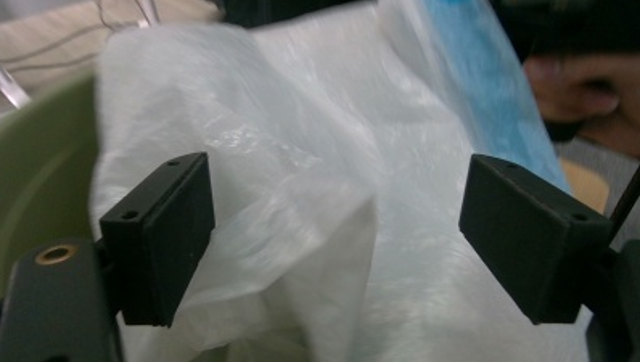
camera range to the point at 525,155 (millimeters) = 170
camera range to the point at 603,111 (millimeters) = 208
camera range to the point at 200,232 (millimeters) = 99
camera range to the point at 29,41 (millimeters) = 1834
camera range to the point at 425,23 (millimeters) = 181
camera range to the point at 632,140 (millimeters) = 226
